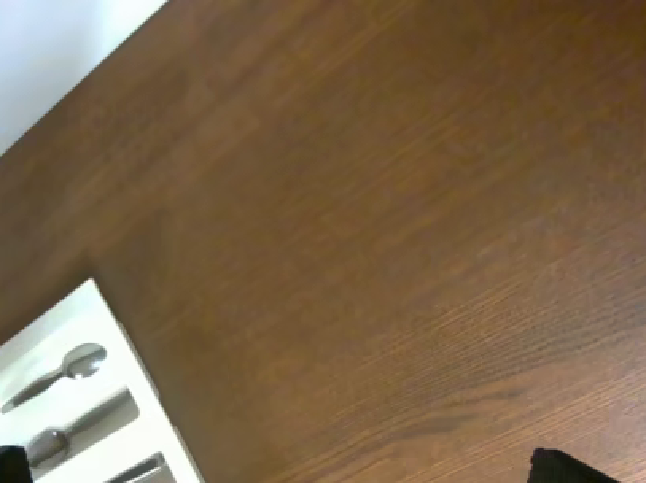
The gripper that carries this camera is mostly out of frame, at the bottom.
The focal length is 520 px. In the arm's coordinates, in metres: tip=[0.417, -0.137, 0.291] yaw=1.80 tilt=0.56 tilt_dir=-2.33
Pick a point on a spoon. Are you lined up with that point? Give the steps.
Spoon: pixel (81, 359)
Going straight down, the gripper lands at: (407, 343)
Offset right in the image ≈ -0.284 m
Offset up in the image ≈ -0.025 m
Image right, in the arm's axes = (cos(yaw), sin(yaw)) = (cos(1.80), sin(1.80)) = (-0.227, 0.974)
Image up, in the arm's axes = (-sin(yaw), cos(yaw)) = (-0.974, -0.227)
Move = offset right * image right + offset up * image up = -0.284 * (-0.227, 0.974) + (-0.025) * (-0.974, -0.227) = (0.089, -0.271) m
Target = tip + move = (0.417, -0.137) + (0.089, -0.271) = (0.506, -0.408) m
Distance to move = sqrt(0.089^2 + (-0.271)^2) = 0.285 m
Lined up (within 0.02 m)? 0.285 >= 0.02, so no
